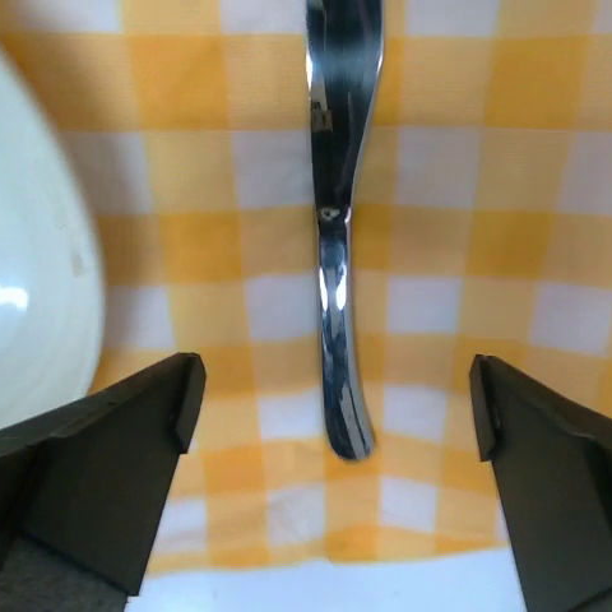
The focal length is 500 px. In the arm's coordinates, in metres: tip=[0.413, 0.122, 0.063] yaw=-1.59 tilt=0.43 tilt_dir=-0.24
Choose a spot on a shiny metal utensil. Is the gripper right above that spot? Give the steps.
Shiny metal utensil: at (344, 28)
Where the gripper would land: (329, 316)
Gap right in the picture: about 0.006 m
Gap up in the picture: about 0.091 m
Picture right, in the arm's axes = (cos(yaw), sin(yaw)) = (cos(-1.59), sin(-1.59)) = (-0.019, -1.000)
Picture up, in the arm's axes = (-sin(yaw), cos(yaw)) = (1.000, -0.019)
Move = gap right * picture right + gap up * picture up = 0.006 * (-0.019, -1.000) + 0.091 * (1.000, -0.019) = (0.091, -0.008) m
New position = tip + move = (0.413, 0.122) + (0.091, -0.008) = (0.504, 0.114) m
Distance to move = sqrt(0.091^2 + (-0.008)^2) = 0.091 m
Lined up (within 0.02 m)? 0.091 >= 0.02, so no
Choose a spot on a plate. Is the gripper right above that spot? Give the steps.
Plate: at (18, 270)
Where the gripper would land: (329, 316)
Gap right in the picture: about -0.098 m
Gap up in the picture: about 0.023 m
Picture right, in the arm's axes = (cos(yaw), sin(yaw)) = (cos(-1.59), sin(-1.59)) = (-0.019, -1.000)
Picture up, in the arm's axes = (-sin(yaw), cos(yaw)) = (1.000, -0.019)
Move = gap right * picture right + gap up * picture up = -0.098 * (-0.019, -1.000) + 0.023 * (1.000, -0.019) = (0.025, 0.098) m
New position = tip + move = (0.413, 0.122) + (0.025, 0.098) = (0.438, 0.220) m
Distance to move = sqrt(0.025^2 + 0.098^2) = 0.101 m
Lined up (within 0.02 m)? 0.101 >= 0.02, so no
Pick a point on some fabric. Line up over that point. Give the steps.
Fabric: at (548, 139)
Where the gripper would land: (329, 316)
Gap right in the picture: about 0.068 m
Gap up in the picture: about 0.061 m
Picture right, in the arm's axes = (cos(yaw), sin(yaw)) = (cos(-1.59), sin(-1.59)) = (-0.019, -1.000)
Picture up, in the arm's axes = (-sin(yaw), cos(yaw)) = (1.000, -0.019)
Move = gap right * picture right + gap up * picture up = 0.068 * (-0.019, -1.000) + 0.061 * (1.000, -0.019) = (0.060, -0.069) m
New position = tip + move = (0.413, 0.122) + (0.060, -0.069) = (0.473, 0.053) m
Distance to move = sqrt(0.060^2 + (-0.069)^2) = 0.091 m
Lined up already (within 0.02 m)? 0.091 >= 0.02, so no
